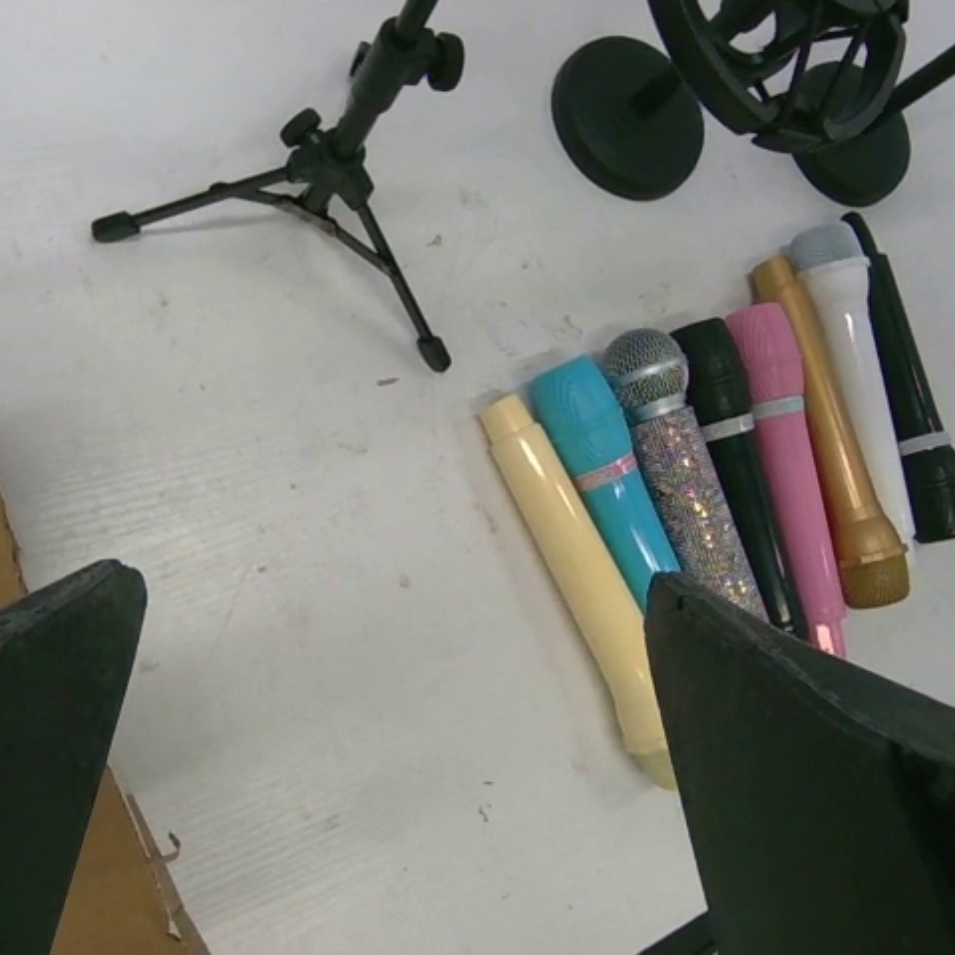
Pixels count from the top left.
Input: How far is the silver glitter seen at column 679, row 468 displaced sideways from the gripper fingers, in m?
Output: From here, 0.152 metres to the right.
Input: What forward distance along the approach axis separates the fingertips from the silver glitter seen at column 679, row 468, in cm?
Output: Looks like 24.2 centimetres.
